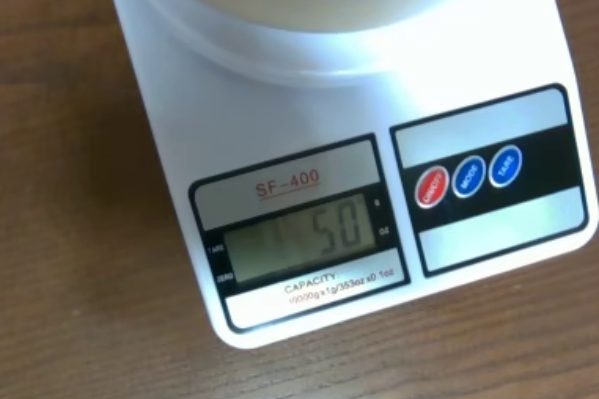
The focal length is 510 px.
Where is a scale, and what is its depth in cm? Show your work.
Pixel: (373, 151)
Edge pixels: (166, 175), (569, 60)
Apparent span = sqrt((569 - 166)**2 + (175 - 60)**2) = 419 px
True span ~ 14.7 cm
Distance from the camera = focal length * true span / apparent span = 510 * 14.7 / 419 = 17.9 cm
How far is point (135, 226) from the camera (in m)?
0.190
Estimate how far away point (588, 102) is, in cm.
20.7
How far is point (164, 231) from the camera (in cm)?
19.1
